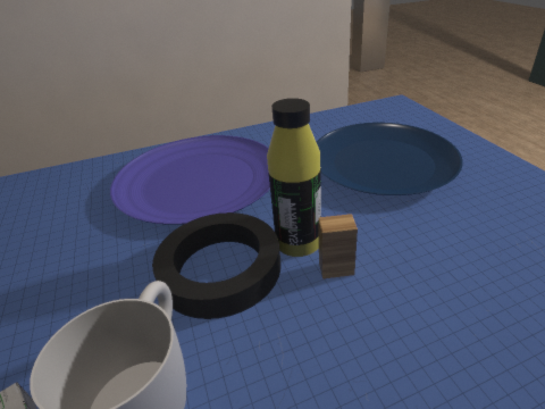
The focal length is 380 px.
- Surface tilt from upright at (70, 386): 6 degrees
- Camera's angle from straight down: 54 degrees
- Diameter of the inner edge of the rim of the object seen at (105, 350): 7.2 cm
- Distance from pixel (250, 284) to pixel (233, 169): 22.4 cm
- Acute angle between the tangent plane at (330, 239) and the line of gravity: 0 degrees
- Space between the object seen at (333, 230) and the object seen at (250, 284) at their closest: 3.6 cm
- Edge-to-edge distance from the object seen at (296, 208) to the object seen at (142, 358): 11.0 cm
